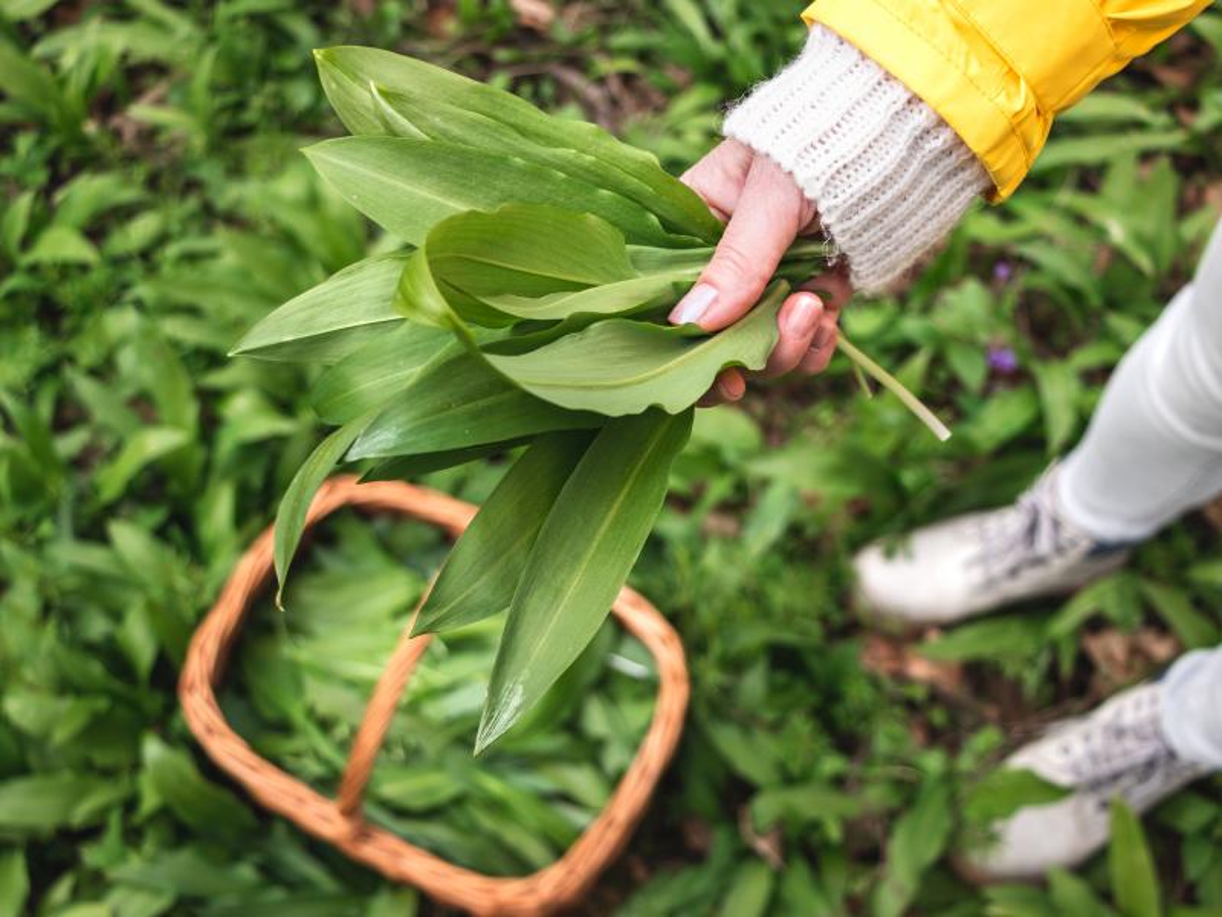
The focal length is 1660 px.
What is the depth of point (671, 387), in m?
0.583
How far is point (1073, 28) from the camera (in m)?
0.602
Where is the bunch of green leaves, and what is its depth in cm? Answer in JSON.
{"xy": [510, 341], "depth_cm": 58.3}
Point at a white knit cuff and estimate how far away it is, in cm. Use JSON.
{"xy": [863, 156], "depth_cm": 61.3}
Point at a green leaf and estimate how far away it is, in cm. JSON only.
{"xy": [501, 127], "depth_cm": 62.8}
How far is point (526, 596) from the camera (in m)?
0.598
